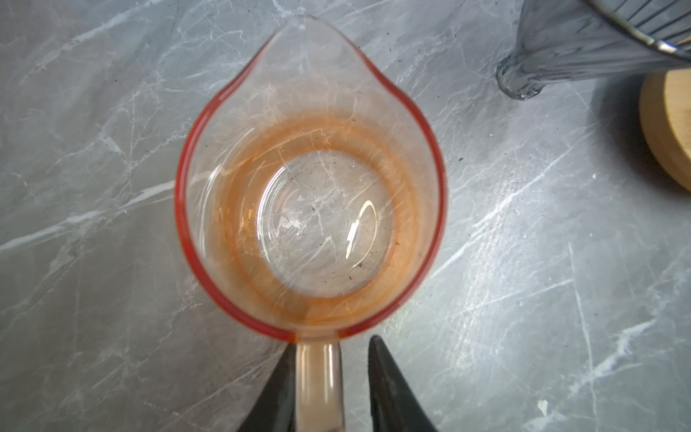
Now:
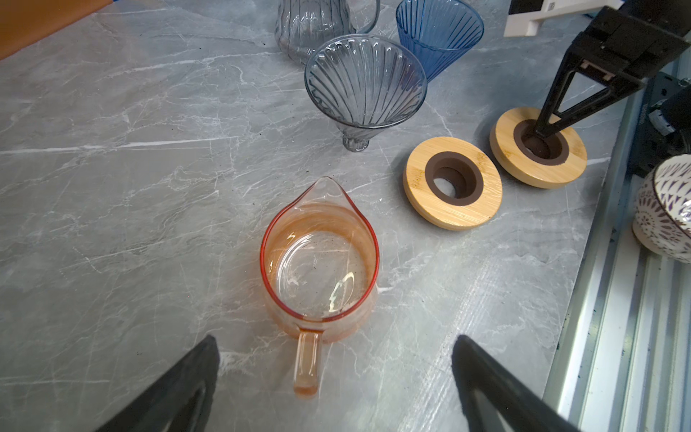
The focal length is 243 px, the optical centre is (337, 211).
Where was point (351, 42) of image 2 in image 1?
out of view
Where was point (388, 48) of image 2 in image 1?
out of view
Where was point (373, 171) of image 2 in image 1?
[566, 127]
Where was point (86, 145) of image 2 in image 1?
[70, 217]
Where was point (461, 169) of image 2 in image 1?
out of view
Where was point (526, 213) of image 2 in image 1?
out of view
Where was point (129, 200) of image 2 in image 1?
[194, 296]
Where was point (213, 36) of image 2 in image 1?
out of view
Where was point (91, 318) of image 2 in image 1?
out of view
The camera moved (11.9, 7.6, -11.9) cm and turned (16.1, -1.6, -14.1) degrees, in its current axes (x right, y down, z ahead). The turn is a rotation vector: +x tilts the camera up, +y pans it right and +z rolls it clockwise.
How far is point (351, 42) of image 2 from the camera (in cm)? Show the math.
Match in image 1: out of view, so can't triangulate
Estimated depth ≈ 24.1 cm
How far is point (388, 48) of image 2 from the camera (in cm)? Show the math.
Match in image 1: out of view, so can't triangulate
Estimated depth ≈ 24.1 cm
